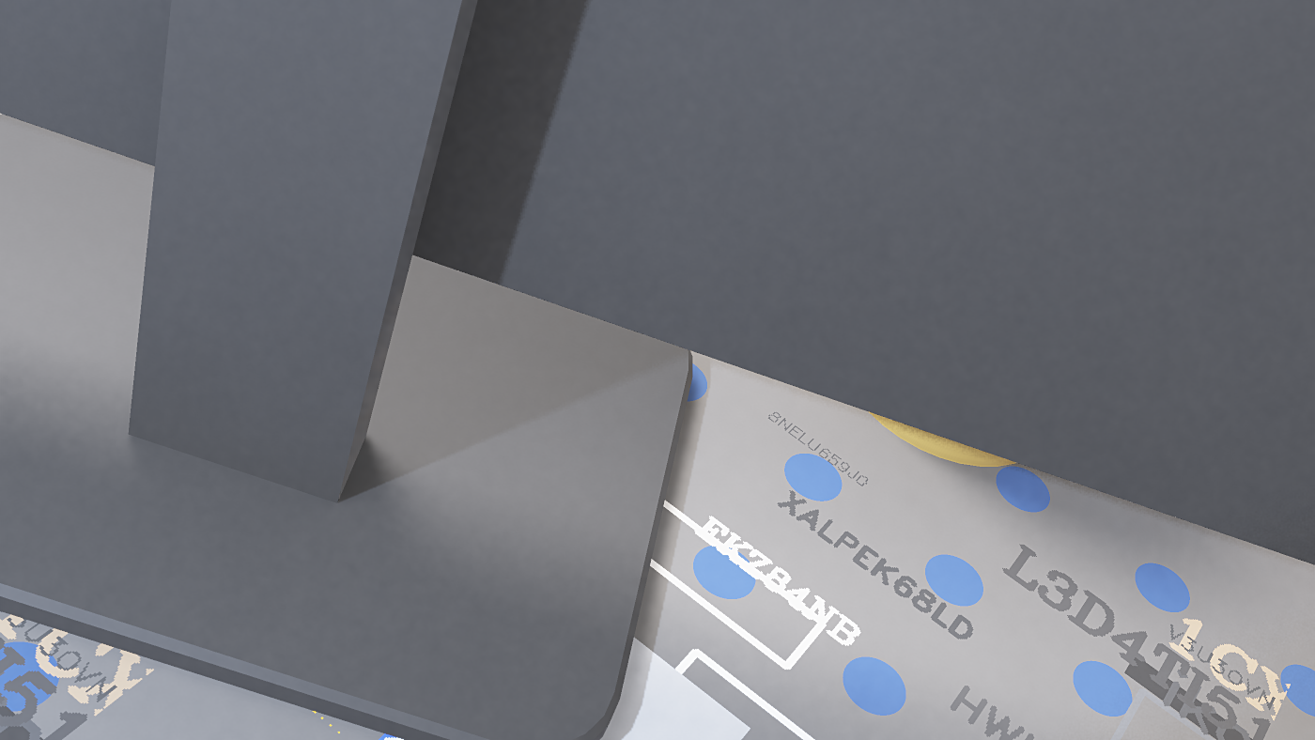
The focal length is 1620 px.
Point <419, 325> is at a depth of 465 mm.
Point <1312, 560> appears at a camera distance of 406 mm.
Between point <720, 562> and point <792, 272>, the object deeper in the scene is point <720, 562>.
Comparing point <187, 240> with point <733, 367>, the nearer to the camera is point <187, 240>.
